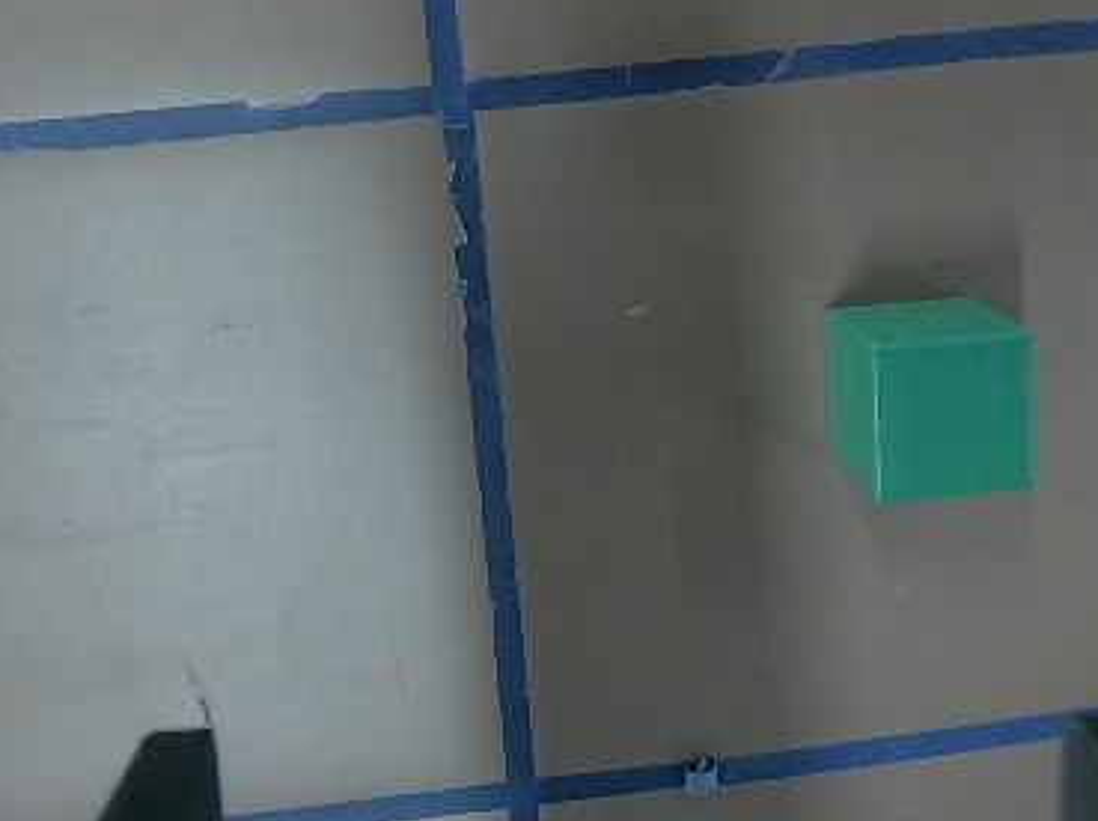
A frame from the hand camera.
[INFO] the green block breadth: 0.061 m.
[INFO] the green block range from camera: 0.402 m.
